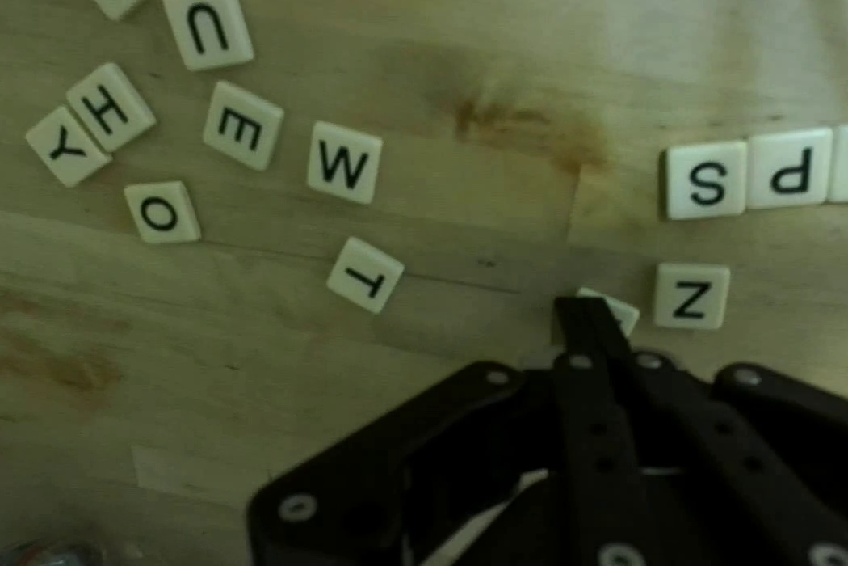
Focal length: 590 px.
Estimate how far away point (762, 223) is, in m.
0.156
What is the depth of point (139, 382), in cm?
22.0
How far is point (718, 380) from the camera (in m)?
0.121
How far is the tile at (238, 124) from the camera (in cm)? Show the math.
Real size ≈ 2.0 cm
Edge pixels: (209, 110), (275, 142)
Size in the image = √((275 - 209)² + (142 - 110)²) = 73 px
Depth = focal length × real size / size in the image = 590 × 2.0 / 73 = 16.2 cm
